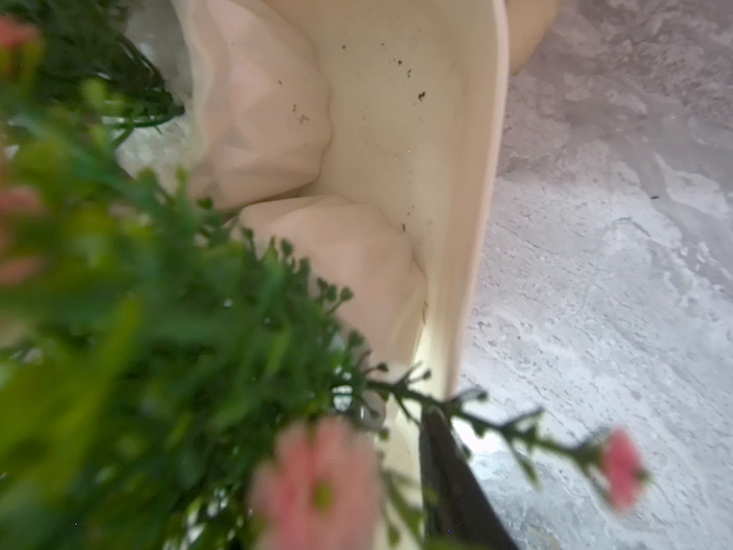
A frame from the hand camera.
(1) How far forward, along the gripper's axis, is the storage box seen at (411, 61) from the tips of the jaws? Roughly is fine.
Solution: around 10 centimetres
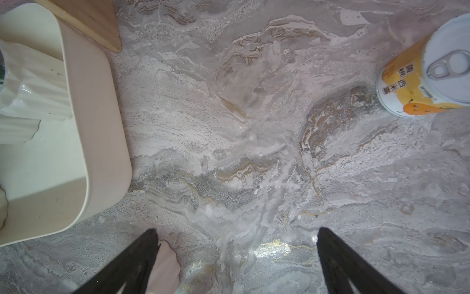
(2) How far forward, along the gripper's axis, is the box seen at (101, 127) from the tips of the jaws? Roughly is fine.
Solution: around 13 centimetres
